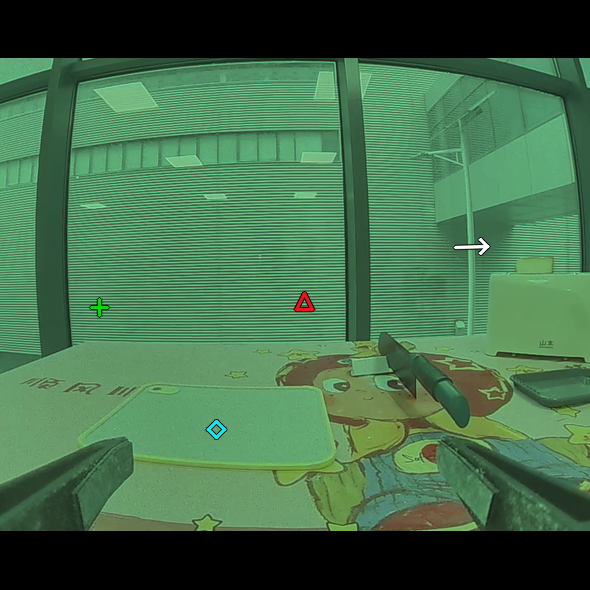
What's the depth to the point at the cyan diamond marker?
0.3m

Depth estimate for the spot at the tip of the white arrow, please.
1.5m

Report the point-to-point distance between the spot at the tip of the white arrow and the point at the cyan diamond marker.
1.6m

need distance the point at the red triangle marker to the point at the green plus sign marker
1.0m

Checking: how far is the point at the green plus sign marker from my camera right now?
1.5m

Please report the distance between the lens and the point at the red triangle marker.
1.5m

